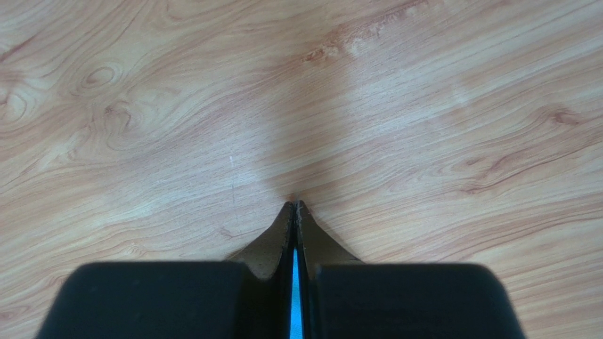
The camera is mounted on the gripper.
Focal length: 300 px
The camera is separated from the spot at pixel x=457, y=31 by 4.4 inches.
Along the camera's viewing axis, the spot at pixel x=302, y=139 is 5.3 inches out.
Looking through the camera, the spot at pixel x=582, y=122 is about 4.9 inches away.
Looking through the camera, the spot at pixel x=320, y=179 is about 5.6 inches away.
The spot at pixel x=363, y=121 appears at a camera distance of 5.1 inches.
The spot at pixel x=325, y=96 sits 4.9 inches from the camera.
The vector from the spot at pixel x=325, y=96 to the spot at pixel x=363, y=121 has a length of 0.8 inches.
